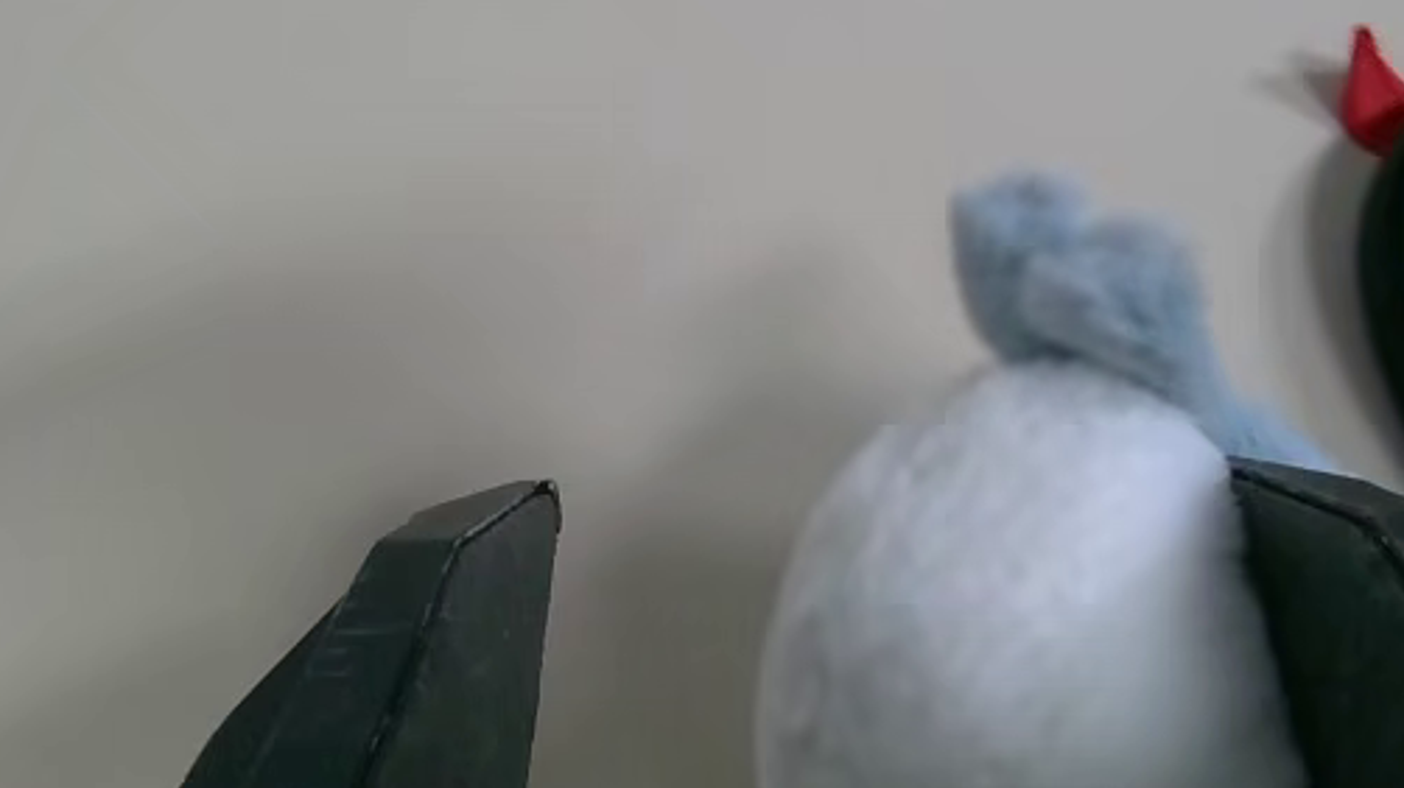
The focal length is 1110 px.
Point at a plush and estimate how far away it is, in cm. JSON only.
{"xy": [1030, 769], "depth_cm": 8.1}
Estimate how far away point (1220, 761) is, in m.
0.083
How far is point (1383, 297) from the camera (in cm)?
18.5
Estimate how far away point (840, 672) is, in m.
0.089
